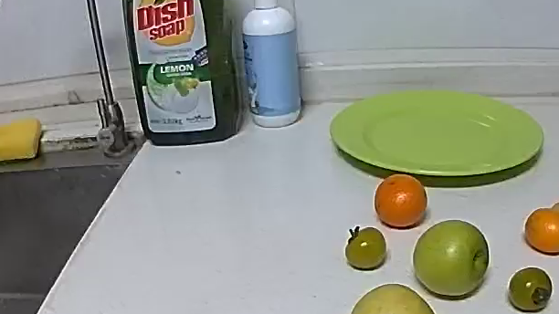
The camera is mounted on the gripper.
[request] Sorting the yellow sponge and the green apple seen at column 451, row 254 by pixel x in ascending order, which comes first, the green apple or the yellow sponge?
[reply] the yellow sponge
[request] Which way, right or left in the camera view, would the green apple need to slide to close the horizontal gap with the yellow sponge?
[reply] left
